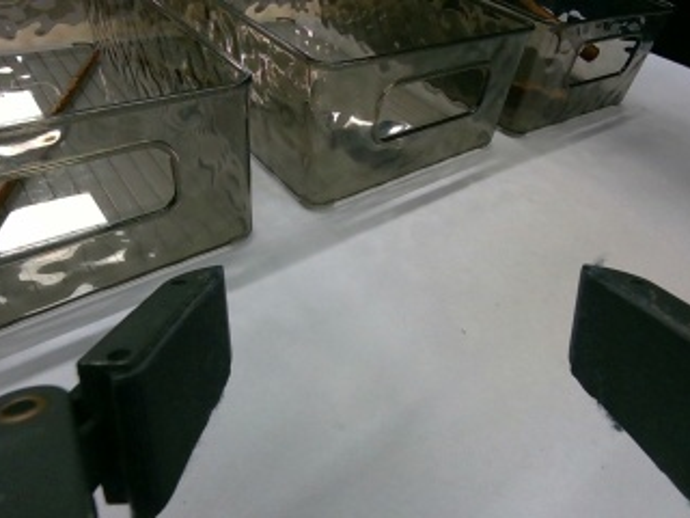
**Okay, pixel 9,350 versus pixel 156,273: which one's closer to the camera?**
Pixel 9,350

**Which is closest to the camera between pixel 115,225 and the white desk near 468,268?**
Pixel 115,225

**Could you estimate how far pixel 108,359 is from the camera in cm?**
About 6.3 centimetres

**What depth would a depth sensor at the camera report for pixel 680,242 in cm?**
About 25.5 centimetres

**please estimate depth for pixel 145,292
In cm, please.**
About 19.5 centimetres

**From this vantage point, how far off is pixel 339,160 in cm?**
About 23.1 centimetres

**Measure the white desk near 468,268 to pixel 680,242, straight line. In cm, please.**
About 13.4 centimetres

